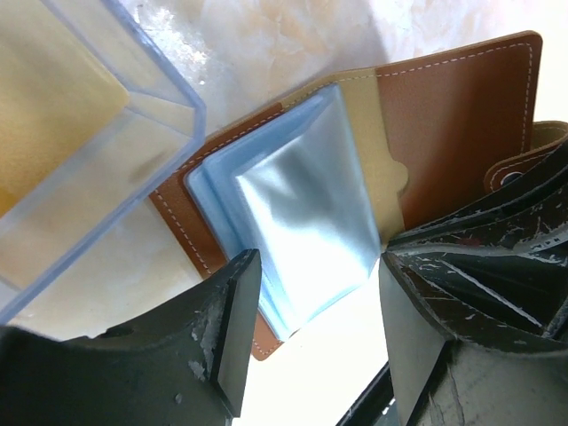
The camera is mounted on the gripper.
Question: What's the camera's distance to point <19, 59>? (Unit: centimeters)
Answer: 9.2 centimeters.

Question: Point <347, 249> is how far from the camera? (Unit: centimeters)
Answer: 18.1 centimeters.

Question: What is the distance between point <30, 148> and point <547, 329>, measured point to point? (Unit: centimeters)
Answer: 17.4 centimeters.

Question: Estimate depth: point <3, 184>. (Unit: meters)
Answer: 0.099 meters.

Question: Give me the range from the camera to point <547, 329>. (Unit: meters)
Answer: 0.134 meters.

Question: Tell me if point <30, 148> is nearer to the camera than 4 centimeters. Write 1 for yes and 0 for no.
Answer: 0

